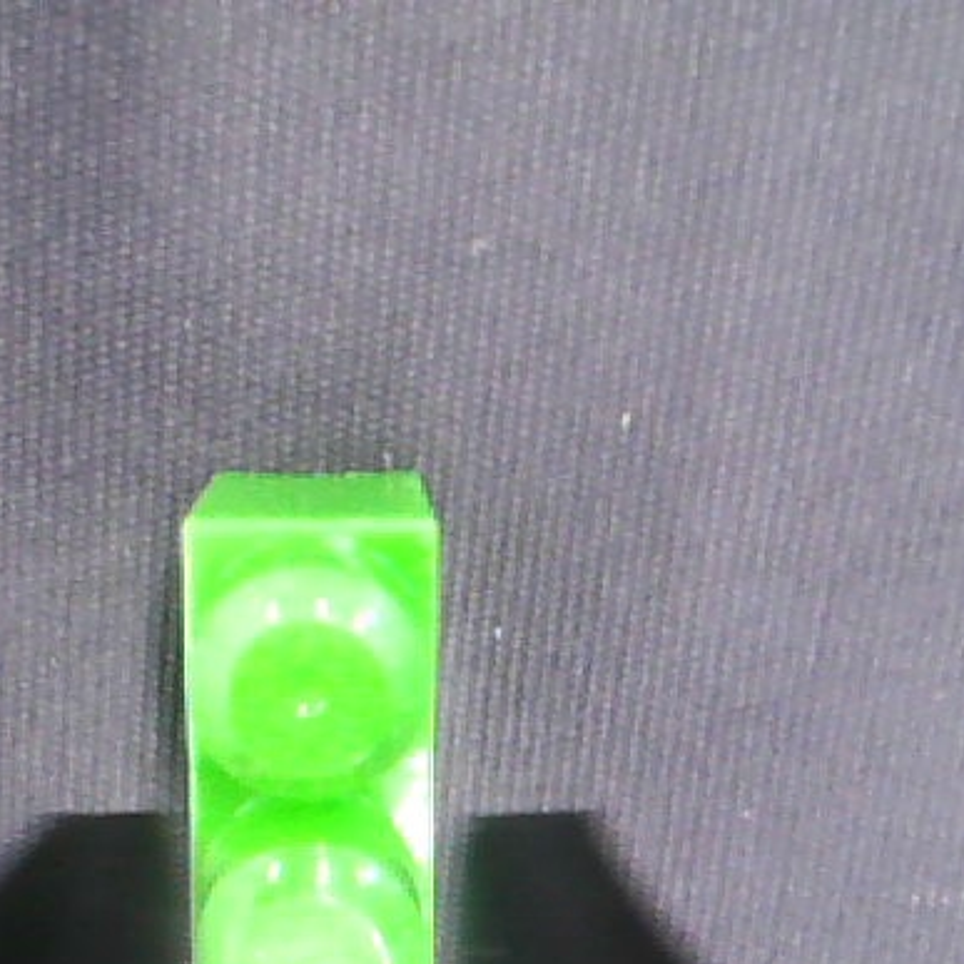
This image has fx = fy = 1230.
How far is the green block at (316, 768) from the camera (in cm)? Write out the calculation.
Actual span ≈ 2.9 cm
Endpoints: (190, 768), (432, 768)
Apparent span = 432 − 190 = 242 px
Distance = focal length × actual span / apparent span = 1230 × 2.9 / 242 = 14.7 cm
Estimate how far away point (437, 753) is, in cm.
18.9
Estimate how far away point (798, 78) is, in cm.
16.7
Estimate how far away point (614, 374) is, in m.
0.176
